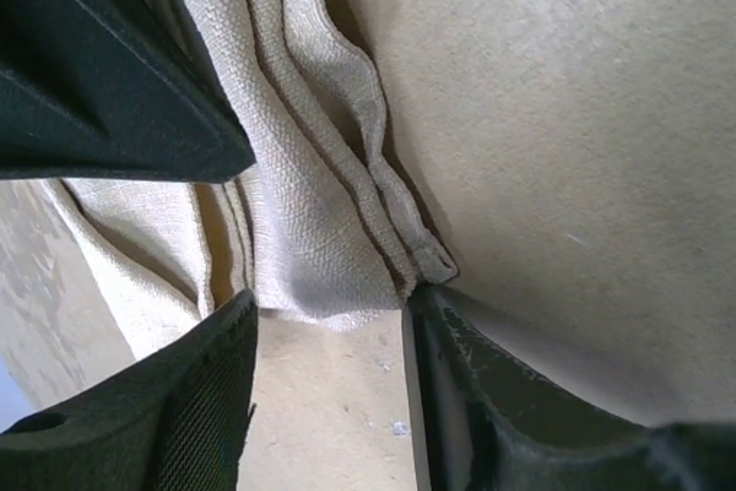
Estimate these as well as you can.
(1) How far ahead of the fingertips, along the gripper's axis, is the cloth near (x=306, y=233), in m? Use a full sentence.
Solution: In the pointing direction, the distance still to close between the jaws and the cloth near (x=306, y=233) is 0.010 m.
